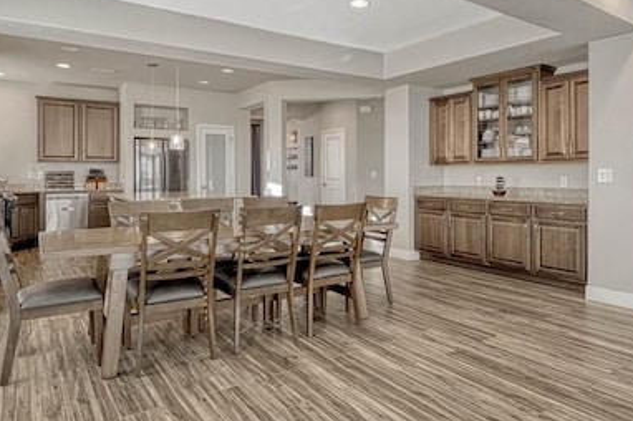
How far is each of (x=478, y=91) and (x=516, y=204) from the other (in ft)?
5.60

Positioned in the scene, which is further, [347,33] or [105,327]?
[347,33]

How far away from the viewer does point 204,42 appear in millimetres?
4715

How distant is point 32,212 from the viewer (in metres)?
7.49

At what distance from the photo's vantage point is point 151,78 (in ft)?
24.4

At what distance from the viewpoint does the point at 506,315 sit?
13.0 ft

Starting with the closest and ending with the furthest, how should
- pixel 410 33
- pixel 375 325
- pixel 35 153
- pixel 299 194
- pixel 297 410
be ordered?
pixel 297 410 → pixel 375 325 → pixel 410 33 → pixel 35 153 → pixel 299 194

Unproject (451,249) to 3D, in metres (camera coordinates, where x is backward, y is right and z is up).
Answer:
(-6.07, 1.80, -0.50)

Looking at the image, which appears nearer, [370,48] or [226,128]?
[370,48]

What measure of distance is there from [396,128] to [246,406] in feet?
16.3

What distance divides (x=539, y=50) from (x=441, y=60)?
3.65 ft

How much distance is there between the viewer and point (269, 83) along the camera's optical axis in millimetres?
7615

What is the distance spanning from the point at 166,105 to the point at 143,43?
3.94 meters

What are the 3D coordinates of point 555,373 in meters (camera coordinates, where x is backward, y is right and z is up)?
(-2.81, 1.46, -0.99)

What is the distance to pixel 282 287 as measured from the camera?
3375 mm

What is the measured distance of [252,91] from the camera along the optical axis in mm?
8193

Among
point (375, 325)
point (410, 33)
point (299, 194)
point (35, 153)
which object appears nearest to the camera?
point (375, 325)

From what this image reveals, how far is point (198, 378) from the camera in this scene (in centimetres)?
283

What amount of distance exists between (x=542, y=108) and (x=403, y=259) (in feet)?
9.01

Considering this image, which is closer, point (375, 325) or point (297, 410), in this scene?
point (297, 410)

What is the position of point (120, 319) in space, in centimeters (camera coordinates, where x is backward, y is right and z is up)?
(-285, -115, -63)

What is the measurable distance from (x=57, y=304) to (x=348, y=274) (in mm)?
1993

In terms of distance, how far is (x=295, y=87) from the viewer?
7456mm
